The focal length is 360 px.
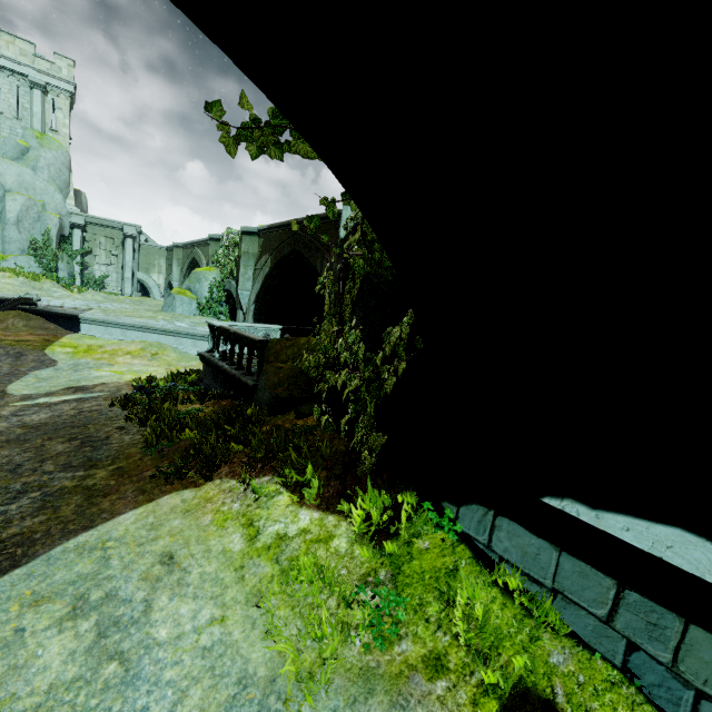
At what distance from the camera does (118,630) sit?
3178 millimetres

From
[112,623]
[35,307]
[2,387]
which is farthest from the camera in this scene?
[35,307]

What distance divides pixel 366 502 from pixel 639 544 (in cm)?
263

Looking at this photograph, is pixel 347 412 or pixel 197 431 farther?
pixel 197 431

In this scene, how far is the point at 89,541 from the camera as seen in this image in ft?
13.1

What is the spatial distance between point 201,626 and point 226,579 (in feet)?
1.52

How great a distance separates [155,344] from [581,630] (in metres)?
15.7

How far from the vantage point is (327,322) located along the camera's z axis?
7.06m

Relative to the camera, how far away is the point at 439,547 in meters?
4.03

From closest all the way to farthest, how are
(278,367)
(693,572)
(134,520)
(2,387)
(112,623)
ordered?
(693,572)
(112,623)
(134,520)
(278,367)
(2,387)

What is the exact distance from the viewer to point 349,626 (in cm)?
335

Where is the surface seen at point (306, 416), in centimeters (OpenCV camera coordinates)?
(-85, 104, 608)

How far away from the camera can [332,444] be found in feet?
17.5

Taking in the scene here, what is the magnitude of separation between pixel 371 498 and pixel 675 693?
304cm

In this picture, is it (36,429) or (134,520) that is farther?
(36,429)

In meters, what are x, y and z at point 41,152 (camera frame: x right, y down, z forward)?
(-22.57, -14.58, 25.56)

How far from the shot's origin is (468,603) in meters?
3.44

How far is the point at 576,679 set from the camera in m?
2.96

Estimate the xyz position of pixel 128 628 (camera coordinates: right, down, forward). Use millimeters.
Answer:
(-2049, 2450, 3207)

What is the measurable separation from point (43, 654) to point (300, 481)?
2.63 meters

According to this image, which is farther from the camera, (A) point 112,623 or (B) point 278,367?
(B) point 278,367

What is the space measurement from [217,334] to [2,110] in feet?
101

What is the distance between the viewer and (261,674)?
9.79 feet
